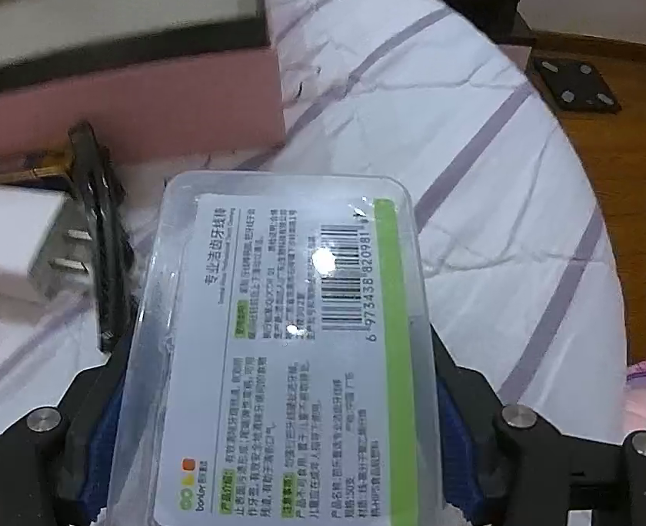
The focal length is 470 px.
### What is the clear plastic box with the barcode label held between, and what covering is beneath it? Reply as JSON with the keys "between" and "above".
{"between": "gripper jaws", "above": "white cloth with purple-grey stripes"}

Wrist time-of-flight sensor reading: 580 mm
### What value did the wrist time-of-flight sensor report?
580 mm

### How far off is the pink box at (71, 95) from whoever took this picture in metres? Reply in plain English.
The depth is 0.150 metres.

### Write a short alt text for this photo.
A robot gripper holds a clear plastic box with a printed label over a table covered in a striped cloth.

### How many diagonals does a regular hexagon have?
A regular hexagon has nine diagonals.

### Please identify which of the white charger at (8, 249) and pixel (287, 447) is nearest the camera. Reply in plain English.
It looks like pixel (287, 447) is nearer.

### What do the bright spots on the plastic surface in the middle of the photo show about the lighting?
They are glare, showing that light is reflecting off the shiny plastic.

